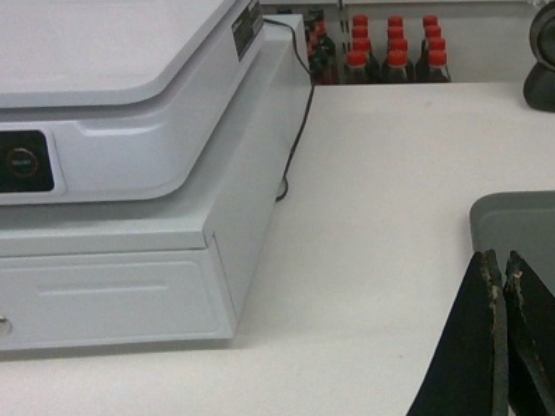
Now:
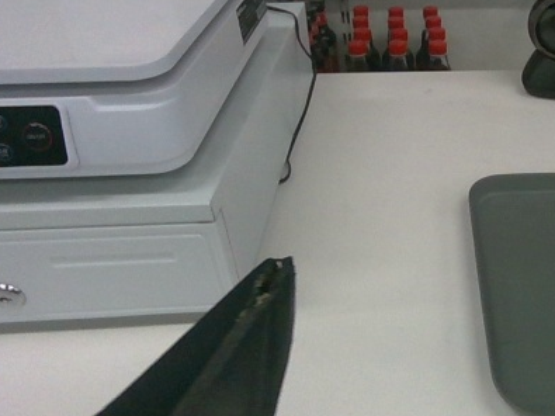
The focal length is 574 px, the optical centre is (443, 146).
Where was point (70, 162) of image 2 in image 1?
[57, 188]
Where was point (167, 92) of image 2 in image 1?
[159, 115]
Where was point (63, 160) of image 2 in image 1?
[50, 187]
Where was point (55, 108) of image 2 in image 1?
[41, 133]
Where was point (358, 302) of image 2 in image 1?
[356, 328]
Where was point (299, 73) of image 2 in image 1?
[297, 88]
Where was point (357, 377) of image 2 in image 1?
[355, 408]
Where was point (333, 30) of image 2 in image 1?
[332, 39]
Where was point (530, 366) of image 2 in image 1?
hidden
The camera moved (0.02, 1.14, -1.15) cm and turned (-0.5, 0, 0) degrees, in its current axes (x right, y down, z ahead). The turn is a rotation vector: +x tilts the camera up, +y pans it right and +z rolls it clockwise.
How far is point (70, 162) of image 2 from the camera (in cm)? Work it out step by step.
Match in image 1: (57, 188)
Lens distortion: small
Corrected for the turn = (57, 188) rotated by (0.5, 0, 0) degrees = (57, 183)
Disparity in y = 183 - 162 = 21 px
Pixels from centre = 183 - 146 = 37 px
Depth = (focal length · move down - pixels from centre · move ahead) / disparity = (574 · 1.14 - 37 · (-1.15)) / 21 = (654.36 - (-42.55)) / 21 = 696.91 / 21 = 33.2 cm
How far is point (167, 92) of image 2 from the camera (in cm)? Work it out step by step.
Match in image 1: (159, 115)
Lens distortion: small
Corrected for the turn = (159, 115) rotated by (0.5, 0, 0) degrees = (159, 110)
Disparity in y = 110 - 92 = 18 px
Pixels from centre = 110 - 146 = -36 px
Depth = (focal length · move down - pixels from centre · move ahead) / disparity = (574 · 1.14 - (-36) · (-1.15)) / 18 = (654.36 - 41.4) / 18 = 612.96 / 18 = 34.1 cm
